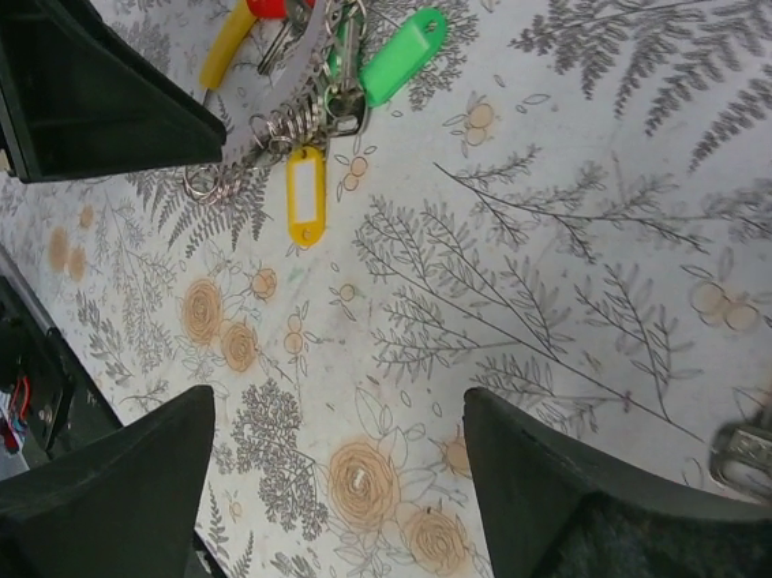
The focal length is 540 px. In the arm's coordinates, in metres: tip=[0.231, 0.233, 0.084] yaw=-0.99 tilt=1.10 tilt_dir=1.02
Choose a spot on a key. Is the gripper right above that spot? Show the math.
Key: pixel (288, 27)
Going straight down, the gripper lands at: (468, 390)
Offset right in the image ≈ -0.095 m
Offset up in the image ≈ 0.188 m
Image right, in the arm's axes = (cos(yaw), sin(yaw)) = (cos(-0.99), sin(-0.99)) = (0.549, -0.836)
Image up, in the arm's axes = (-sin(yaw), cos(yaw)) = (0.836, 0.549)
Move = offset right × image right + offset up × image up = -0.095 × (0.549, -0.836) + 0.188 × (0.836, 0.549) = (0.105, 0.183) m
Goal = tip + move = (0.231, 0.233) + (0.105, 0.183) = (0.336, 0.416) m
Length of the move = √(0.105² + 0.183²) = 0.211 m
Lined up (within 0.02 m)? 0.211 ≥ 0.02, so no
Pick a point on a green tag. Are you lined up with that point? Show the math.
Green tag: pixel (422, 34)
Going straight down, the gripper lands at: (468, 390)
Offset right in the image ≈ -0.012 m
Offset up in the image ≈ 0.147 m
Image right, in the arm's axes = (cos(yaw), sin(yaw)) = (cos(-0.99), sin(-0.99)) = (0.549, -0.836)
Image up, in the arm's axes = (-sin(yaw), cos(yaw)) = (0.836, 0.549)
Move = offset right × image right + offset up × image up = -0.012 × (0.549, -0.836) + 0.147 × (0.836, 0.549) = (0.116, 0.091) m
Goal = tip + move = (0.231, 0.233) + (0.116, 0.091) = (0.347, 0.324) m
Length of the move = √(0.116² + 0.091²) = 0.147 m
Lined up (within 0.02 m)? 0.147 ≥ 0.02, so no
